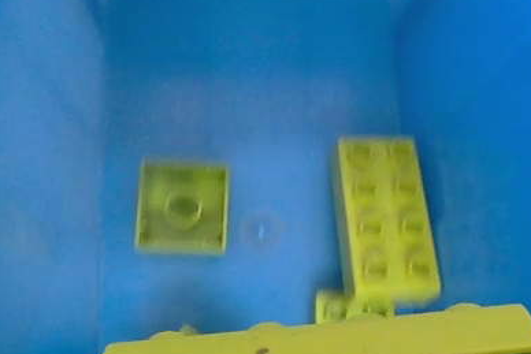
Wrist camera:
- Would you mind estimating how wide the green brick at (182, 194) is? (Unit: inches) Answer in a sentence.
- The green brick at (182, 194) measures 1.2 inches across.
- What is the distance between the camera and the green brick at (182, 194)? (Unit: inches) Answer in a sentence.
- Along the camera's viewing axis, the green brick at (182, 194) is 7.6 inches out.
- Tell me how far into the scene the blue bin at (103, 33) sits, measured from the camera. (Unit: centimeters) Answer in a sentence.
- Looking through the camera, the blue bin at (103, 33) is about 21.9 centimeters away.
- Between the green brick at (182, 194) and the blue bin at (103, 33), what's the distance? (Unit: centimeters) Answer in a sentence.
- The Euclidean distance from the green brick at (182, 194) to the blue bin at (103, 33) measures 8.2 centimeters.
